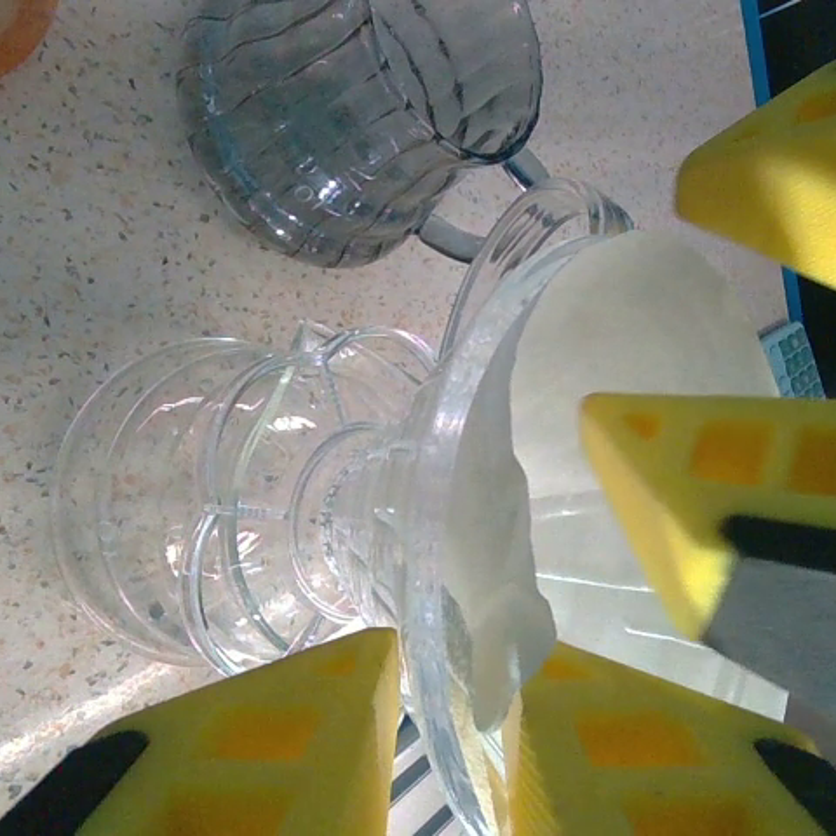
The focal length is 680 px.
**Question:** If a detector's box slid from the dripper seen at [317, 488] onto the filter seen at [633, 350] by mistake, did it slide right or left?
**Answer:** right

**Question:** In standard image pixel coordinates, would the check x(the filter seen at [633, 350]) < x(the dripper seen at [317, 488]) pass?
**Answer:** no

